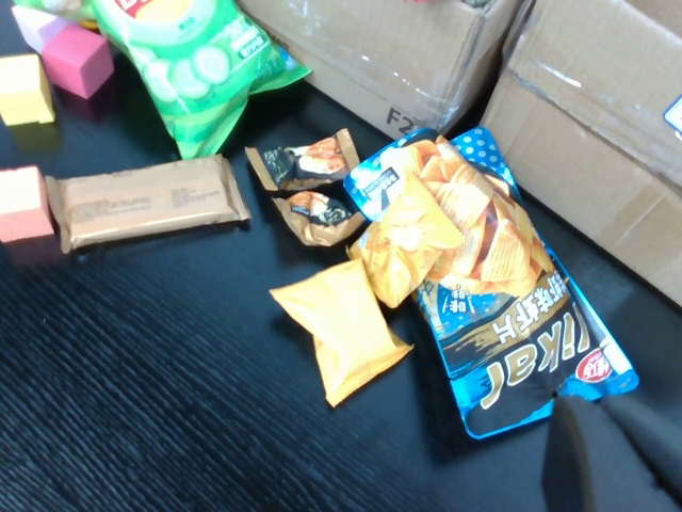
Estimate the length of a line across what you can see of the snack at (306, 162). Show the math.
True span: about 8.3 cm
Opposite edges: (256, 172), (356, 153)
Span in the image = sqrt((356 - 256)^2 + (172 - 153)^2) = 102 px
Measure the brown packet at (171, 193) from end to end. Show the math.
True span: about 13.3 cm
Opposite edges: (53, 215), (236, 182)
Span in the image = sqrt((236 - 53)^2 + (215 - 182)^2) = 186 px
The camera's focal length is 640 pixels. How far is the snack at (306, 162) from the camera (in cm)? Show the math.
Depth = focal length * true span / span in the image = 640 * 8.3 / 102 = 52.1 cm
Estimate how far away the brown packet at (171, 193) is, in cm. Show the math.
Depth = focal length * true span / span in the image = 640 * 13.3 / 186 = 45.8 cm
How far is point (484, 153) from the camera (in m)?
0.533
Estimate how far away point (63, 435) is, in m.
0.406
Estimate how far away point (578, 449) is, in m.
0.098
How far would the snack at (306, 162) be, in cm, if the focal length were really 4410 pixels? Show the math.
Depth = focal length * true span / span in the image = 4410 * 8.3 / 102 = 358.9 cm
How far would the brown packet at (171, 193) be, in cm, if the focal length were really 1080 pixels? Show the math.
Depth = focal length * true span / span in the image = 1080 * 13.3 / 186 = 77.2 cm
